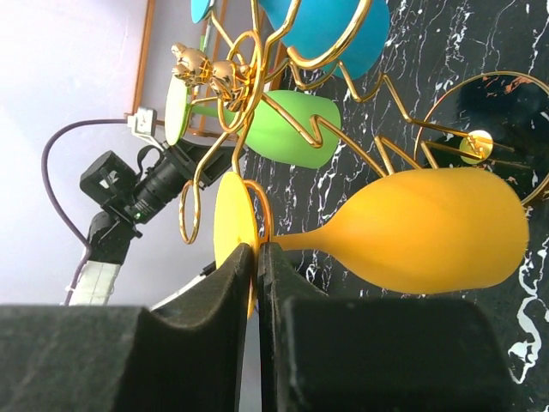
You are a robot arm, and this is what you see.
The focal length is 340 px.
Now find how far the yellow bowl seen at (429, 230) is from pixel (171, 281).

Somewhere around 90.9 cm.

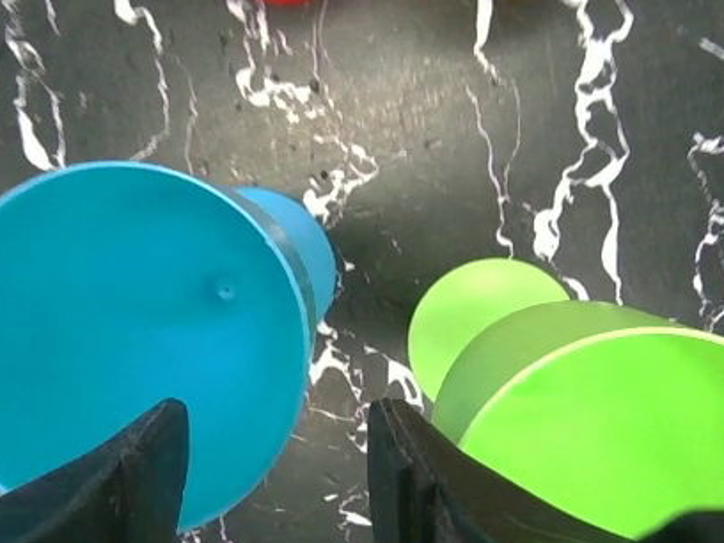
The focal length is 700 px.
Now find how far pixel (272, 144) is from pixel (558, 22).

Somewhere around 12.6 cm.

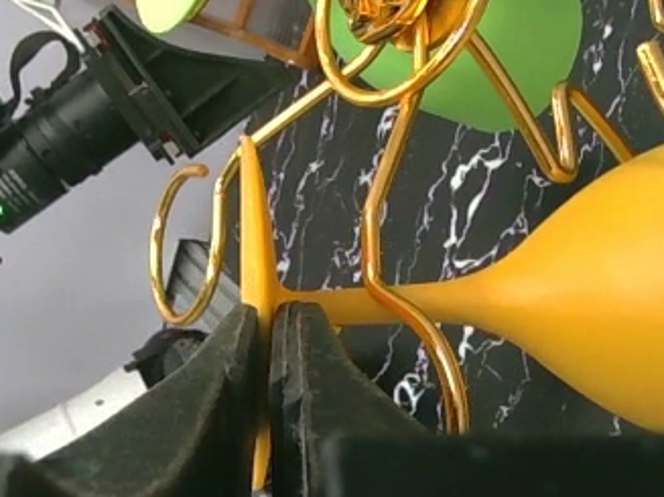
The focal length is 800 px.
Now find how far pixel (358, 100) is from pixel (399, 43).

Somewhere around 1.8 cm.

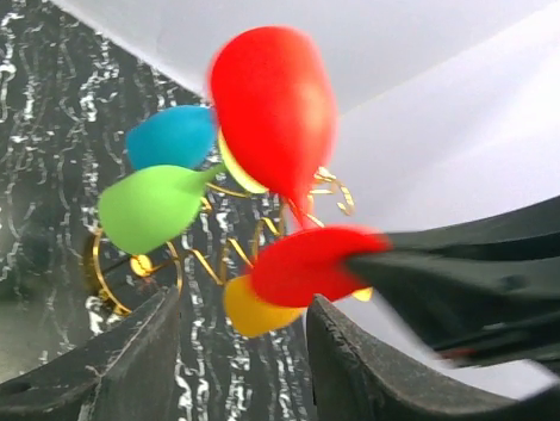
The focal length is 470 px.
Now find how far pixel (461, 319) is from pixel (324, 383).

Somewhere around 16.4 cm.

